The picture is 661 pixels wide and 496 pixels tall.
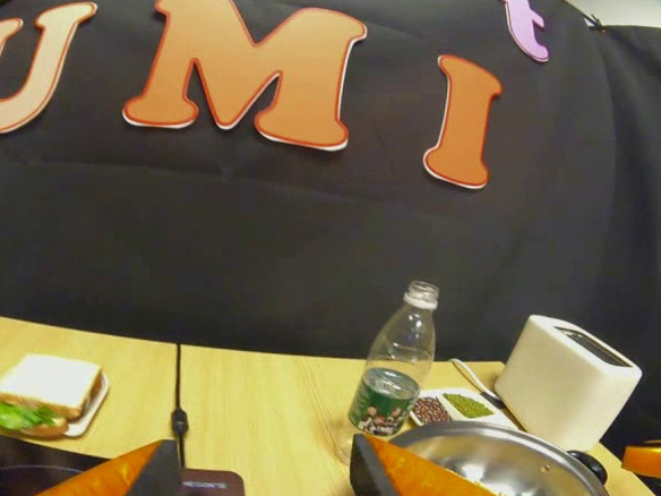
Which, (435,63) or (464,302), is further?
(464,302)

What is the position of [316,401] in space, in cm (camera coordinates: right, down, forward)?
(-1.2, 21.8, 41.9)

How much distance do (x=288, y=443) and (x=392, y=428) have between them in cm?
12.3

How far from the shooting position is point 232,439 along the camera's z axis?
310 millimetres

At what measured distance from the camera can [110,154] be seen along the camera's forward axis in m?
0.467

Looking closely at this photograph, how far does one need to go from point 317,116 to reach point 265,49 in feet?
0.506

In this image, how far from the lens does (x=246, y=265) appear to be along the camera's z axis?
1.837 feet

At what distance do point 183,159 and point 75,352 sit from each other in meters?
0.366

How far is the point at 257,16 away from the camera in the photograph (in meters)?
0.482

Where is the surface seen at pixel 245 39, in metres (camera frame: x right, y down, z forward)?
(-0.114, -0.388, 0.482)

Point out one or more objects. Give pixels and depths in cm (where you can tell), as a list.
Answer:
- plate (93, 407): 29.5 cm
- black cable (179, 386)
- pot (518, 454): 28.7 cm

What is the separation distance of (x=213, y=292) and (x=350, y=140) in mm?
358

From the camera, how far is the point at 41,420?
0.727 feet

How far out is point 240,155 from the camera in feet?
1.719

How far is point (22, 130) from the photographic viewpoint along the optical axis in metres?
0.413

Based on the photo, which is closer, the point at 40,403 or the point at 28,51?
the point at 40,403

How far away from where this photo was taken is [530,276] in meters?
0.724
